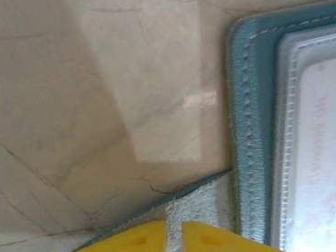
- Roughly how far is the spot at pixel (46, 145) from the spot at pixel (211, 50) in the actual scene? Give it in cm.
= 4.2
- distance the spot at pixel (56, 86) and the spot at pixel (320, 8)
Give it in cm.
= 6.1
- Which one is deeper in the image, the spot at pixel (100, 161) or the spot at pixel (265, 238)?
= spot at pixel (265, 238)
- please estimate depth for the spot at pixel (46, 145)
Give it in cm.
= 7.8
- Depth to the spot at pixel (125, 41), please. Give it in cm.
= 7.2
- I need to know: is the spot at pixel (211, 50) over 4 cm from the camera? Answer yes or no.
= yes
